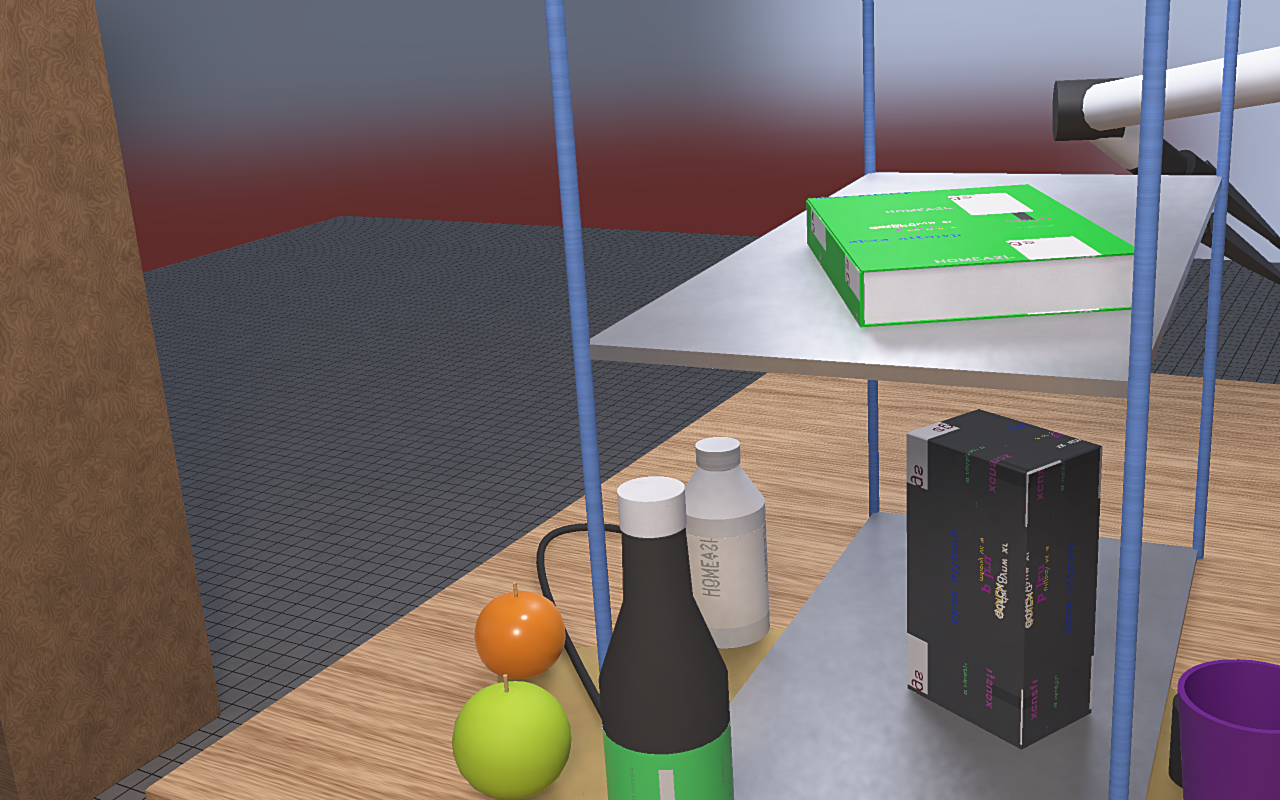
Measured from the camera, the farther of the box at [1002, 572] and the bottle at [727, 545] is the bottle.
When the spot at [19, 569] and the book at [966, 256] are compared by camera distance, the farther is the spot at [19, 569].
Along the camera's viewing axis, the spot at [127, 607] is 214.8 centimeters out.
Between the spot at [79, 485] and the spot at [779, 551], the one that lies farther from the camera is the spot at [79, 485].
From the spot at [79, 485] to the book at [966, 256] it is 171.1 centimeters.
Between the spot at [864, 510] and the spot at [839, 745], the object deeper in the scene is the spot at [864, 510].
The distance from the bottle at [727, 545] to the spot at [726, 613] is 5.0 centimeters.
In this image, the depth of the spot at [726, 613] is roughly 94.6 centimeters.
